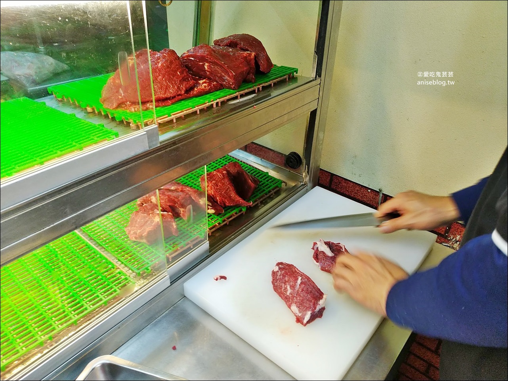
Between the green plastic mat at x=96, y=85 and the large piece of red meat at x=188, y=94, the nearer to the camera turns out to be the green plastic mat.
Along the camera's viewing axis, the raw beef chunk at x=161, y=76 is 959 millimeters out.
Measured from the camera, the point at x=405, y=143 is 1196 millimeters away.
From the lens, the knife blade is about 1012 millimeters away.
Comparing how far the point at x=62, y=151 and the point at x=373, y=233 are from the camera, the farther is the point at x=373, y=233.
